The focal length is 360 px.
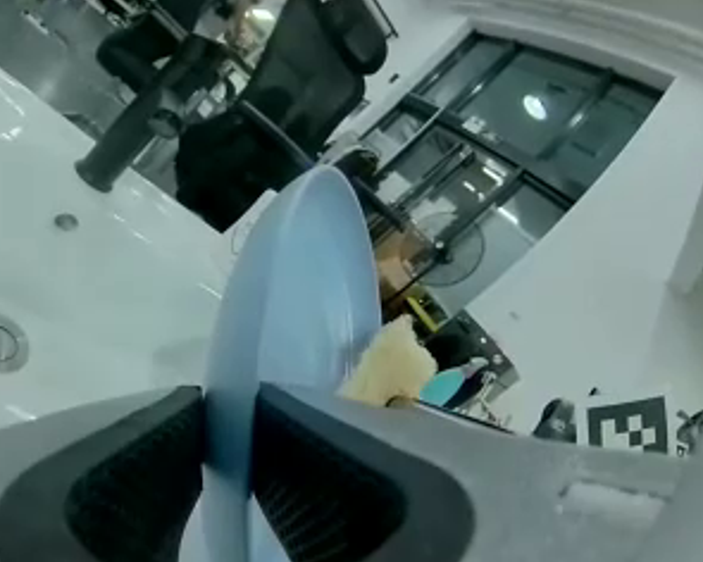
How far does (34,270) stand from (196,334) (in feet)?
0.639

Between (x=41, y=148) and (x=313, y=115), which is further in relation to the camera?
(x=313, y=115)

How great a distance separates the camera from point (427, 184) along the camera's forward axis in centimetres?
463.1

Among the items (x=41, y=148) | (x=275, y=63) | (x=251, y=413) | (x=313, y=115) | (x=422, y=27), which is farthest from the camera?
(x=422, y=27)

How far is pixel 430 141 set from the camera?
15.983ft

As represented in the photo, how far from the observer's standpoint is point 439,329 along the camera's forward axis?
2969 millimetres

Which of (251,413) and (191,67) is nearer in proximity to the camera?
(251,413)

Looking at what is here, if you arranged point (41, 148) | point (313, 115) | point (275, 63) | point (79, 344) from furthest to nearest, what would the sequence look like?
point (313, 115) > point (275, 63) > point (79, 344) > point (41, 148)

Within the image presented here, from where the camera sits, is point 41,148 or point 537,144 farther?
point 537,144

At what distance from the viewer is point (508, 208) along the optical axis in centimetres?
412.1

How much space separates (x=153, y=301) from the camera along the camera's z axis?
0.341m

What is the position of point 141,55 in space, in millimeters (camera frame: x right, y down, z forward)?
(-686, -778, 934)

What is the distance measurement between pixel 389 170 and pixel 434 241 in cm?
136.1

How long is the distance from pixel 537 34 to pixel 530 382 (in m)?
4.294

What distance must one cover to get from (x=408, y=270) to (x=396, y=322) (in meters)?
3.561

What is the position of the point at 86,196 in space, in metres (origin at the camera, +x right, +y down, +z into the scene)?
(-0.243, -0.073, 0.268)

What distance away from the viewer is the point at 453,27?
4.939 meters

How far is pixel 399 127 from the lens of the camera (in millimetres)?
5186

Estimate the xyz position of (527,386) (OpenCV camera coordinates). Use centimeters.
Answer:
(148.0, 89.3, 311.5)

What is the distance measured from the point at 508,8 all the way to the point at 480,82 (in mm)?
1184

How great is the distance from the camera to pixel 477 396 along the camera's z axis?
1043 millimetres

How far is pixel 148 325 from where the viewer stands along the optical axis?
0.346 metres

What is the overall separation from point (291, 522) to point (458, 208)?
4.536 metres
